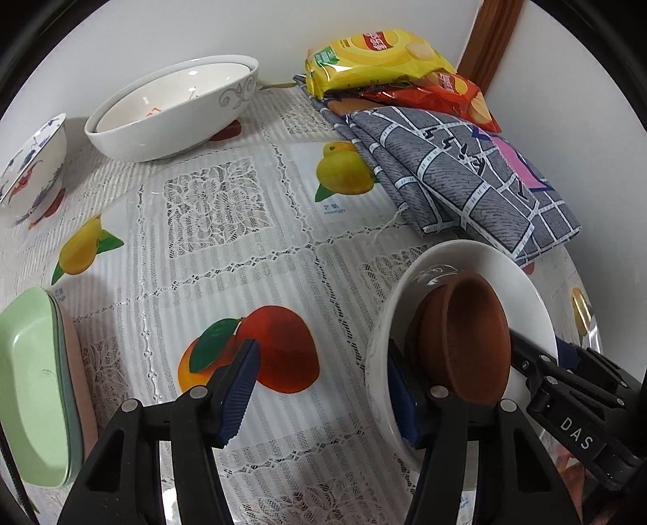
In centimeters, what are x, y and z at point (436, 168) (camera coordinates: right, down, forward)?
(8.0, -7.8, 14.6)

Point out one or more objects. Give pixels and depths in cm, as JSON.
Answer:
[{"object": "white bowl", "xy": [521, 279], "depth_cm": 11.1}]

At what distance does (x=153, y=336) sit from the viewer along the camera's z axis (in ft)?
0.421

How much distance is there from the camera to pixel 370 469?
0.112 metres

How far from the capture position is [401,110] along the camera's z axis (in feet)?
0.642

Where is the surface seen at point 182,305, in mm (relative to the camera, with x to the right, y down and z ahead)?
(-86, 16, 139)

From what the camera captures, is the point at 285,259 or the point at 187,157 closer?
the point at 285,259

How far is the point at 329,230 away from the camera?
175 mm

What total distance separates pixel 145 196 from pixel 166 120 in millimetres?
69

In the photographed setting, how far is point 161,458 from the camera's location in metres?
0.098

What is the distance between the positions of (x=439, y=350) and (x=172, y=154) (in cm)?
25.7

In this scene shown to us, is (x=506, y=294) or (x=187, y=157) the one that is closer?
(x=506, y=294)

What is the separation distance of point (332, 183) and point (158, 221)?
0.474 ft

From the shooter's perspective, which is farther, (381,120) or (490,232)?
(381,120)

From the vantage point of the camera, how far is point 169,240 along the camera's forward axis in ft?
0.513

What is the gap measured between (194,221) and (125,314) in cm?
8.5

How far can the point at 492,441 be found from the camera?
52mm

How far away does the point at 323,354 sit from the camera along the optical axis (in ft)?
0.456
